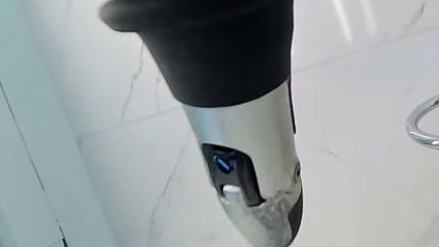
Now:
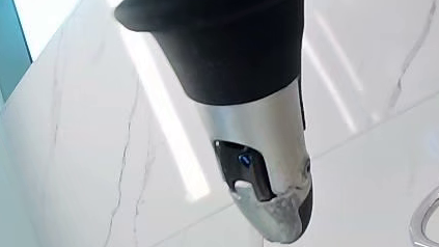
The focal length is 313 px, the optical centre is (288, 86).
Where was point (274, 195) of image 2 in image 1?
moved
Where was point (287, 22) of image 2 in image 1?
on the gripper
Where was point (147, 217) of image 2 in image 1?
hidden
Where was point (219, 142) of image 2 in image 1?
on the gripper
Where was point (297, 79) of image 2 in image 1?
on the gripper
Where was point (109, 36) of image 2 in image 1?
out of view
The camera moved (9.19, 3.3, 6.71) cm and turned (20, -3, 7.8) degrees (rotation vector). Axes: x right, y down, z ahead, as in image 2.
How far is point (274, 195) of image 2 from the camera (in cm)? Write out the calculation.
In image 1: it moved, so can't triangulate
Estimated depth ~ 8.6 cm
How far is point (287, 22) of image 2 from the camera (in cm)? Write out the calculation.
In image 1: it moves with the camera, so can't triangulate
Estimated depth ~ 6.8 cm
